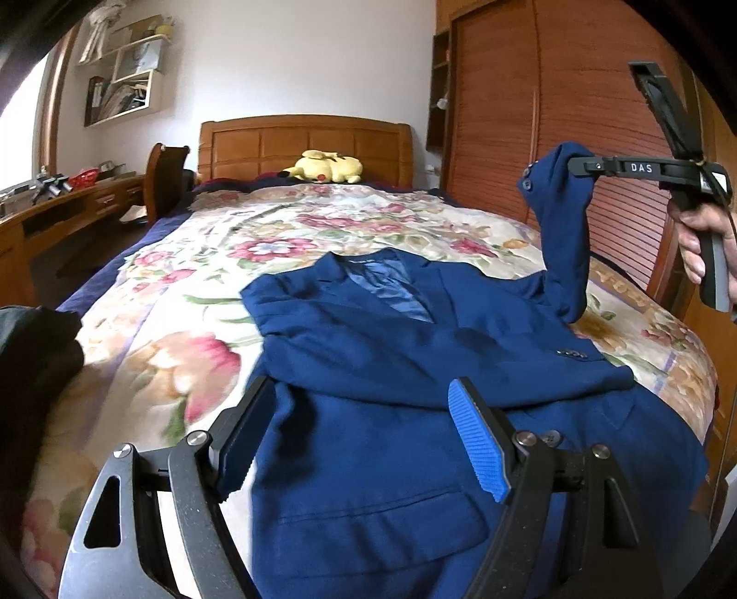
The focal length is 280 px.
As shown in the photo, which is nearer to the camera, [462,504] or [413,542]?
[413,542]

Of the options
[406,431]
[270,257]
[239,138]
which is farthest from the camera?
[239,138]

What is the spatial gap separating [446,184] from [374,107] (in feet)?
2.387

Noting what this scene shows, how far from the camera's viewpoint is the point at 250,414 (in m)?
0.085

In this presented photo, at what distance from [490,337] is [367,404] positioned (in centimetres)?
19.4

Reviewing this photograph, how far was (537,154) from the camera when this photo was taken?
86.8cm

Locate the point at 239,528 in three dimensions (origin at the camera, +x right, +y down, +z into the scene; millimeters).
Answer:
(-76, 135, 125)

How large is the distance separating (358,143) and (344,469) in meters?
1.811

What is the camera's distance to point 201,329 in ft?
1.034

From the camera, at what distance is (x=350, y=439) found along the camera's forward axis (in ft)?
0.621

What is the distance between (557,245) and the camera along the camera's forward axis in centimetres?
25.9

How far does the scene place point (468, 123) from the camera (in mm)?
1232

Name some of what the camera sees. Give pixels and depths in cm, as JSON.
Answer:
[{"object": "yellow plush toy", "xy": [327, 166], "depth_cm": 139.0}, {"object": "wooden headboard", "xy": [303, 143], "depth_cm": 147.4}, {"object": "navy blue suit jacket", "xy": [395, 382], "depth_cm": 23.8}, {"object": "floral bedspread", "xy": [193, 286], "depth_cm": 41.9}]

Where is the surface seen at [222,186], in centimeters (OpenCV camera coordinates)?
(-72.0, -63.8, 125.7)

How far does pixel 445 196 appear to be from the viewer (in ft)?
4.882

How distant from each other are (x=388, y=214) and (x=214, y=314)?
0.832 meters

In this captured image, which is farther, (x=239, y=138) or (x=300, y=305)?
(x=239, y=138)

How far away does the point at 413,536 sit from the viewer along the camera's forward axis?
12.1 cm
